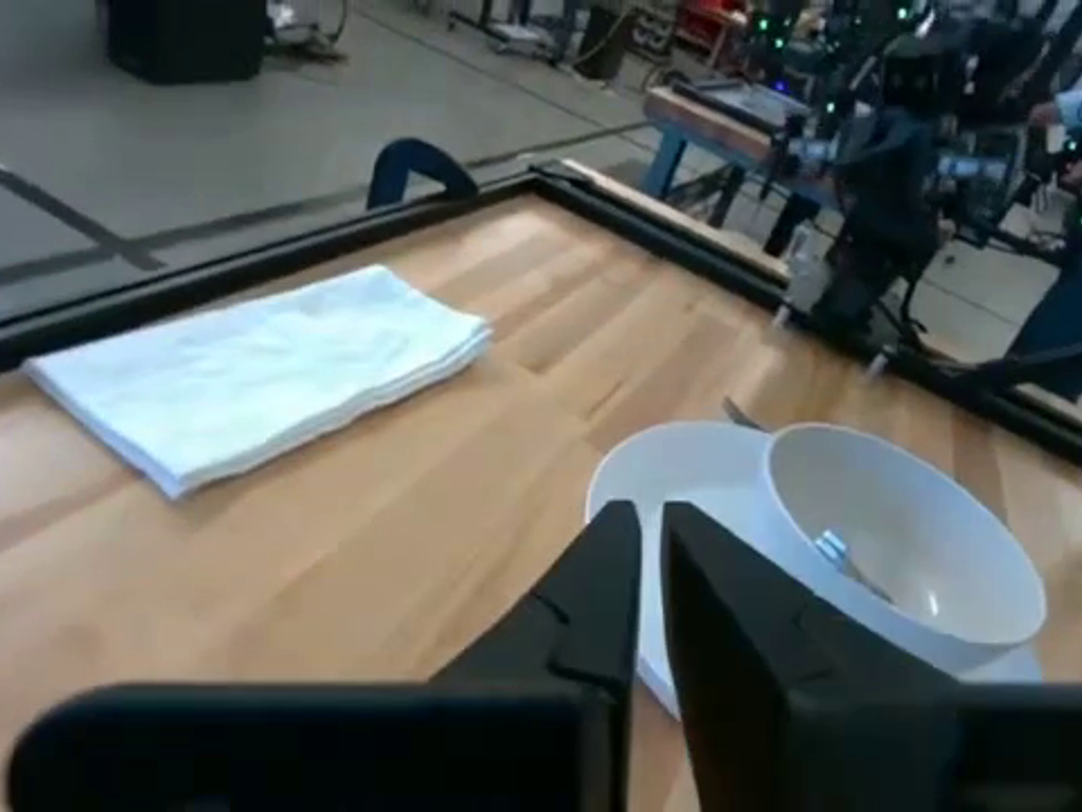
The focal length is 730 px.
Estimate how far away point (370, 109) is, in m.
3.704
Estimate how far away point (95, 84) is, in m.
2.816
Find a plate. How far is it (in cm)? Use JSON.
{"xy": [688, 461], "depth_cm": 47.2}
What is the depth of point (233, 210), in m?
2.362
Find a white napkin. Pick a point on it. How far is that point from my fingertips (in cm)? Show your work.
Where the fingertips would meet: pixel (663, 540), depth ≈ 11.0 cm
White napkin: pixel (217, 386), depth ≈ 38.5 cm
Forward = object depth - fingertip depth = 38.5 - 11.0 = 27.5 cm
Right of the fingertips ≈ -21.1 cm
Down from the fingertips ≈ -3.3 cm
Straight-line distance = sqrt(forward^2 + right^2 + down^2) = sqrt(27.5^2 + (-21.1)^2 + (-3.3)^2) = 34.8 cm
